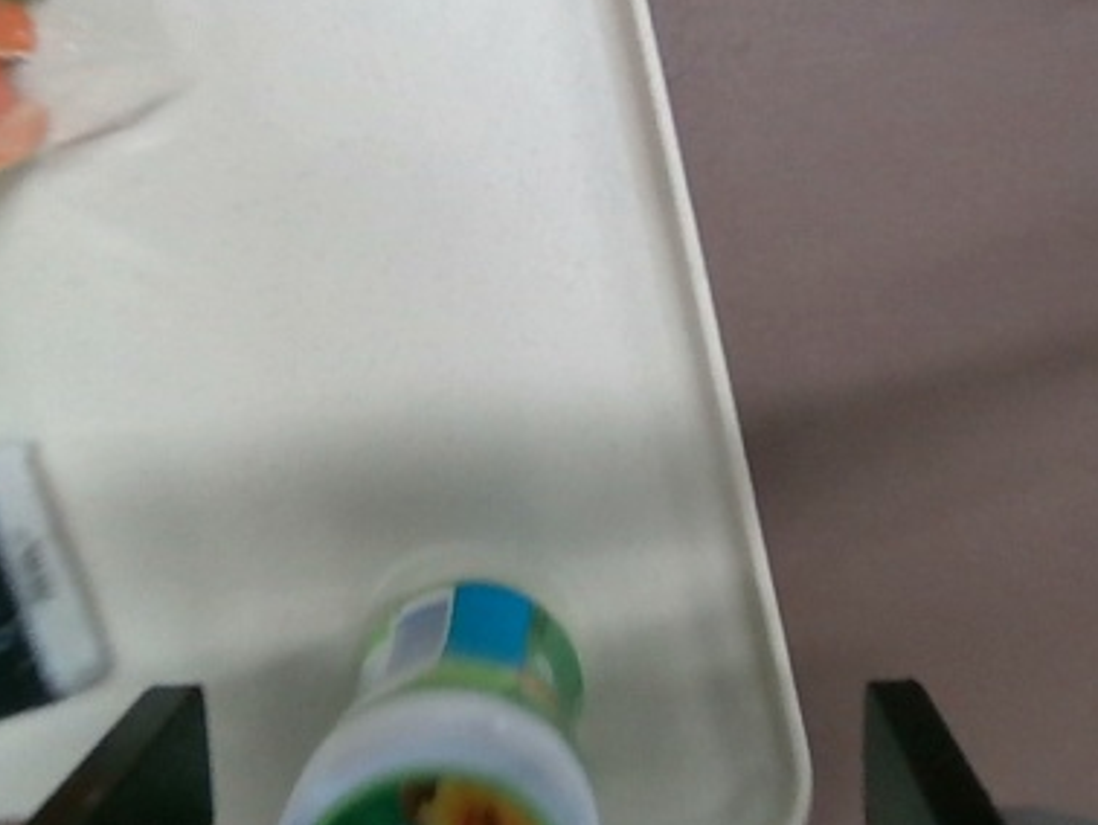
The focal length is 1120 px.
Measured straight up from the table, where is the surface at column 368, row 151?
Around 0 mm.
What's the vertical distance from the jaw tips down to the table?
Around 104 mm.
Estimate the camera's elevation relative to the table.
Around 253 mm.
